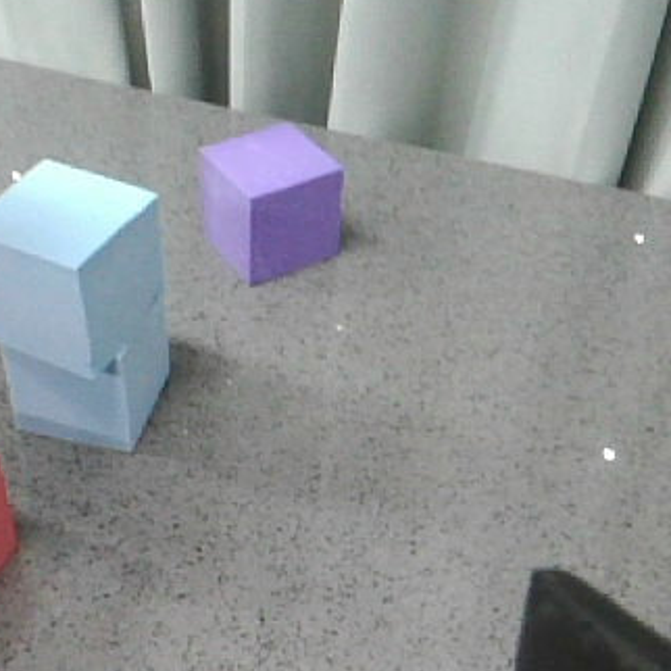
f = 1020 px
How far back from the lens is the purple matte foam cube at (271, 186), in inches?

Approx. 21.6 inches.

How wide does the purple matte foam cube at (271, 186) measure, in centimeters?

Approx. 8.4 centimeters.

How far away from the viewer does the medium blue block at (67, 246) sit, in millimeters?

Approx. 406 millimeters.

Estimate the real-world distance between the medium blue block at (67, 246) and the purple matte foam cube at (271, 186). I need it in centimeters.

Approx. 17.7 centimeters.

